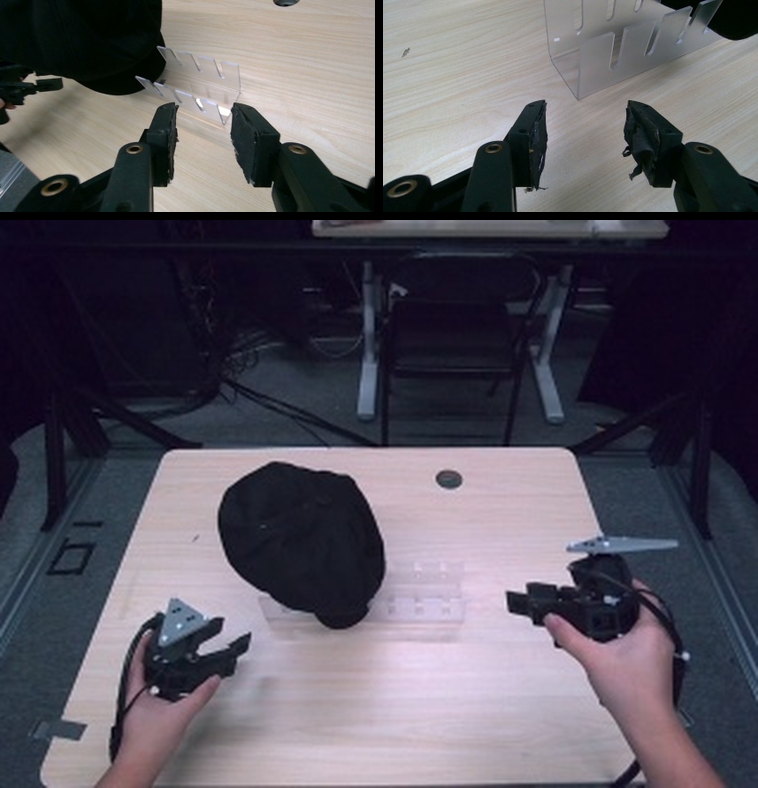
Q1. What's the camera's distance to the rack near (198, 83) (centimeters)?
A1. 34.0

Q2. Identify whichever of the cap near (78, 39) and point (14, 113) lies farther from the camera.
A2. point (14, 113)

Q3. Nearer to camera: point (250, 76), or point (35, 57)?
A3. point (35, 57)

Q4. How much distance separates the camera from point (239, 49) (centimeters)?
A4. 35.5

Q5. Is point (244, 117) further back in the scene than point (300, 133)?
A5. no

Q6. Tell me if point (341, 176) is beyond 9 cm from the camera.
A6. yes

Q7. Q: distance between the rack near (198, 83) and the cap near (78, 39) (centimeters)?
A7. 19.3

